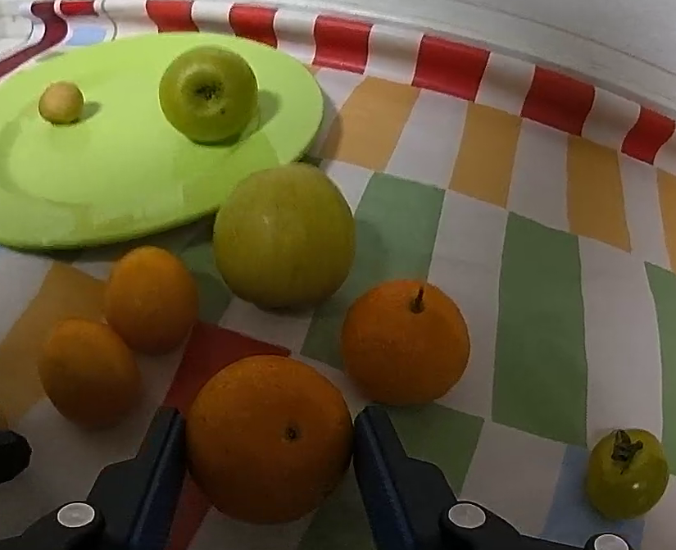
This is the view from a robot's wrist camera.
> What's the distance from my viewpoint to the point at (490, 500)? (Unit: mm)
Approximately 140 millimetres
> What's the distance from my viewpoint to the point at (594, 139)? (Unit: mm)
Approximately 300 millimetres
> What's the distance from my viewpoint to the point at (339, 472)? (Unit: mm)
Approximately 111 millimetres
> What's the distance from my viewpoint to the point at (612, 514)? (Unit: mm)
Approximately 129 millimetres
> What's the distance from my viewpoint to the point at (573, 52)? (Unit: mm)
Approximately 286 millimetres
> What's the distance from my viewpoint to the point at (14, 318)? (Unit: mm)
Approximately 166 millimetres
